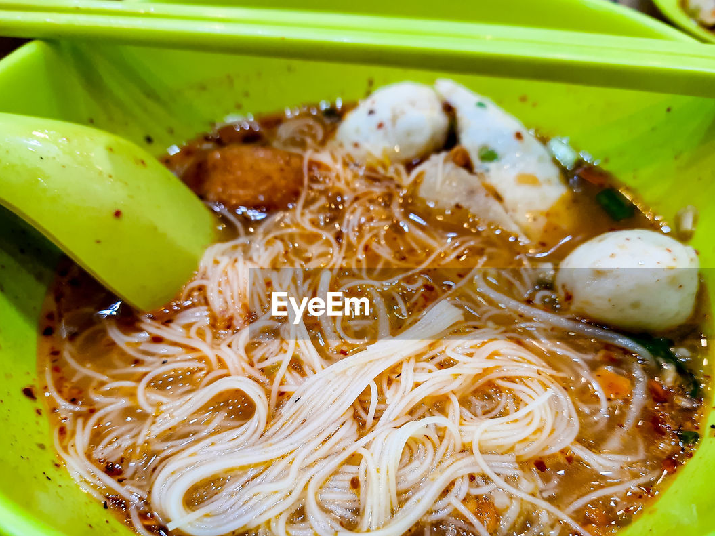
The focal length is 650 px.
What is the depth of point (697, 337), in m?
0.145
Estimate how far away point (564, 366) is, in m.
0.140
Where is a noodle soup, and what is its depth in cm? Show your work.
Position in the image: (409, 387)
Edge pixels: (55, 408), (695, 310)
Span in the image = √((695 - 55)² + (408 - 310)²) = 647 px
True span ≈ 13.7 cm
Depth = focal length × true span / span in the image = 650 × 13.7 / 647 = 13.8 cm
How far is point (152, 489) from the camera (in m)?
0.120
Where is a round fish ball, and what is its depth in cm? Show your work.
Position in the image: (631, 279)
Edge pixels: (557, 276), (697, 284)
Span in the image = √((697 - 557)² + (284 - 276)²) = 140 px
True span ≈ 3.0 cm
Depth = focal length × true span / span in the image = 650 × 3.0 / 140 = 13.9 cm
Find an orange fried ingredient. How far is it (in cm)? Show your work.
Position in the image: (251, 177)
Edge pixels: (199, 177), (303, 178)
Span in the image = √((303 - 199)² + (178 - 177)²) = 104 px
True span ≈ 2.7 cm
Depth = focal length × true span / span in the image = 650 × 2.7 / 104 = 16.9 cm
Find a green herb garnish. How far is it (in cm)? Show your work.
Position in the image: (670, 358)
Edge pixels: (642, 333), (701, 395)
Span in the image = √((701 - 642)² + (395 - 333)²) = 86 px
True span ≈ 1.8 cm
Depth = focal length × true span / span in the image = 650 × 1.8 / 86 = 13.6 cm
